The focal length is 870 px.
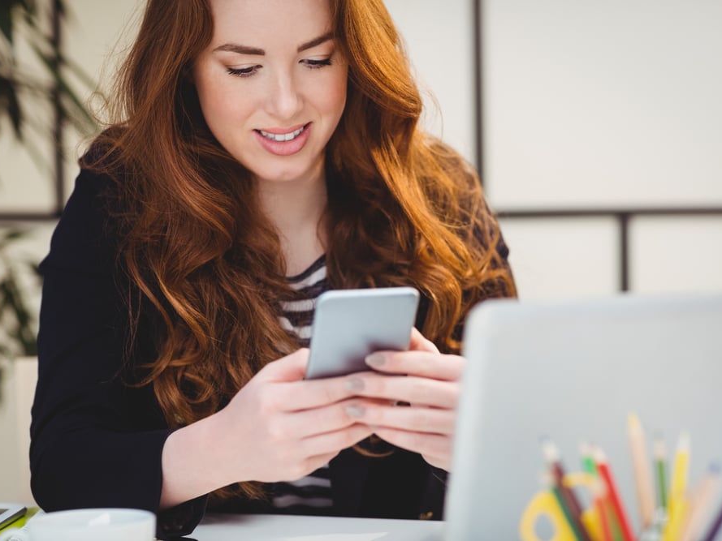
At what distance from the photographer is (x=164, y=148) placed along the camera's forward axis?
4.04 feet

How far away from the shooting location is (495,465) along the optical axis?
0.57 metres

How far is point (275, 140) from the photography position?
1194 millimetres

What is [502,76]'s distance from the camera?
248cm

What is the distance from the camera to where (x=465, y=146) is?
8.23ft

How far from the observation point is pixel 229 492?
1.14 m

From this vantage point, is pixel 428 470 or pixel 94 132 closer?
pixel 428 470

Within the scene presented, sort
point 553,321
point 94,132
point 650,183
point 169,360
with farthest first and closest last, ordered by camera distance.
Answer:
1. point 650,183
2. point 94,132
3. point 169,360
4. point 553,321

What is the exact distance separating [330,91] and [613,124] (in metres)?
1.47

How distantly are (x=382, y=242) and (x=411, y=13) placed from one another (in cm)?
130

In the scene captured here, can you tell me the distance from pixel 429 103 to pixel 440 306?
97 centimetres

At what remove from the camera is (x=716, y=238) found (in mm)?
2444

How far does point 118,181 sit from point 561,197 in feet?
5.03

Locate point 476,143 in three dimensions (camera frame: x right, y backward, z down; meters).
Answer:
(0.33, -2.51, -0.37)

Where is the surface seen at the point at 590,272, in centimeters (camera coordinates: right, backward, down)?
(66, -250, 1)

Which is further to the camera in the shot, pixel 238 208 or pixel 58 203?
pixel 58 203

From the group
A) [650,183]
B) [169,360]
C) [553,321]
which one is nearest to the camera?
[553,321]

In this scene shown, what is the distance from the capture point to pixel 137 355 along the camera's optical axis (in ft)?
3.97

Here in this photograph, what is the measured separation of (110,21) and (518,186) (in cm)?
132

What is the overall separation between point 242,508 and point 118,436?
247 mm

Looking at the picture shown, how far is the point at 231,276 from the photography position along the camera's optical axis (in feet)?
4.18

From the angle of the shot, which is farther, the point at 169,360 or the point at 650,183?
the point at 650,183

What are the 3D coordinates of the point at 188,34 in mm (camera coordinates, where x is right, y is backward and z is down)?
(-227, -1139, -312)
